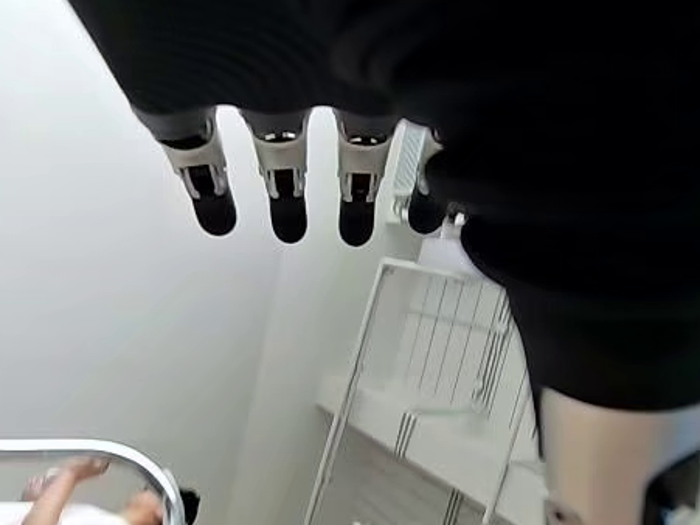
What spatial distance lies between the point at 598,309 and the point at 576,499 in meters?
0.03

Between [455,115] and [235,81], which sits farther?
[235,81]

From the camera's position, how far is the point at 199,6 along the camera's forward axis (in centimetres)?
7.3

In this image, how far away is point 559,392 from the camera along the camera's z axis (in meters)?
0.07

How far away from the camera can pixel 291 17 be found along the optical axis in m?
0.07

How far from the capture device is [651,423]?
2.69 inches

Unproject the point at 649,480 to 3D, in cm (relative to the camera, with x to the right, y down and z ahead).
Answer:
(4.7, 3.4, 7.2)

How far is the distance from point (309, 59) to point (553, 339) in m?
0.06

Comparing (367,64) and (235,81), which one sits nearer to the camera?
(367,64)

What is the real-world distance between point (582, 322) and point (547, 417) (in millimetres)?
20

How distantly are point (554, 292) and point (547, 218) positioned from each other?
0.01m

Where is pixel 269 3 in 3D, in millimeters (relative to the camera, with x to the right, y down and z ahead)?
(-11, -34, 70)

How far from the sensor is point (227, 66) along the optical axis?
0.273 ft

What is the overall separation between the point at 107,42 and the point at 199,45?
1.3 cm

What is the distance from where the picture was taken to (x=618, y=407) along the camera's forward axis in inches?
2.71

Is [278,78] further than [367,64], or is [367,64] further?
[278,78]

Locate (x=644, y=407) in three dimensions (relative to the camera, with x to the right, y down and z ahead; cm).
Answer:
(4.3, 2.1, 6.8)

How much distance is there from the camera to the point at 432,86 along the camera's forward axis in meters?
0.05

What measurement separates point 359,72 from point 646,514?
0.252ft

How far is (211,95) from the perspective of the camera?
8.8cm

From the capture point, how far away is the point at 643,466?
0.07 m
